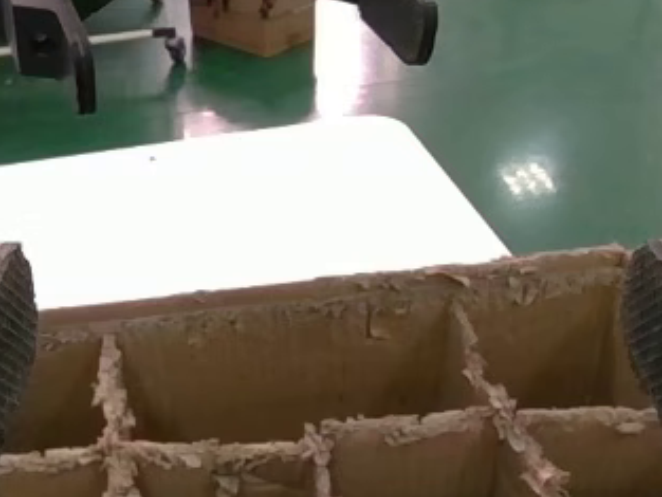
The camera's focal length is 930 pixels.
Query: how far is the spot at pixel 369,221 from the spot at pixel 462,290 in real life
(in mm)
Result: 523 millimeters
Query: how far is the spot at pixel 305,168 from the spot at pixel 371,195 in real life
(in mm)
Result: 101 millimeters
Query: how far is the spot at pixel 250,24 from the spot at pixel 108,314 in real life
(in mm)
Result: 2760 millimeters
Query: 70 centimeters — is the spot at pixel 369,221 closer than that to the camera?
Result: no
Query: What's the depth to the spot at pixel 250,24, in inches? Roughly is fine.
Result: 123 inches
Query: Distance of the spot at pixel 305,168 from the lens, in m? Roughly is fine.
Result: 1.13 meters
